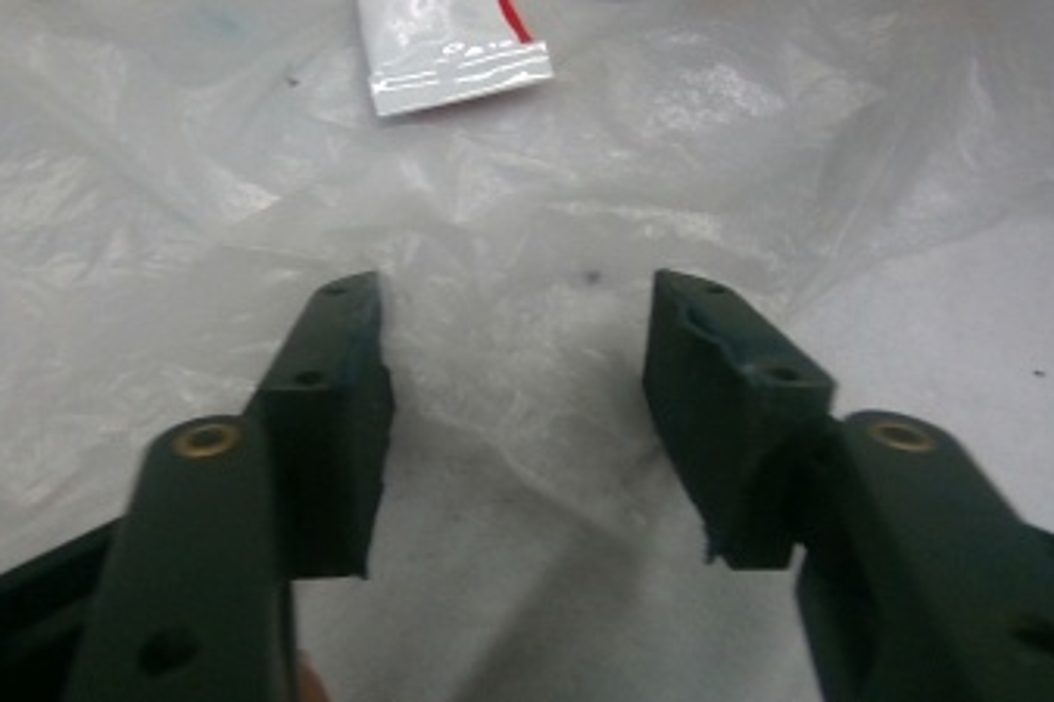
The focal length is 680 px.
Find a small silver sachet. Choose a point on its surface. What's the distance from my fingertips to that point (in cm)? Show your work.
Where the fingertips would meet: at (514, 345), depth: about 10.8 cm
Small silver sachet: at (456, 57), depth: about 13.1 cm
Forward = object depth - fingertip depth = 13.1 - 10.8 = 2.3 cm
Right of the fingertips: about -1.0 cm
Down from the fingertips: about -5.7 cm
Total distance = sqrt(forward^2 + right^2 + down^2) = sqrt(2.3^2 + (-1.0)^2 + (-5.7)^2) = 6.2 cm
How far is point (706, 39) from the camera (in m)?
0.140
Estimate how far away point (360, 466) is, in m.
0.077
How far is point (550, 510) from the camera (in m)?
0.099
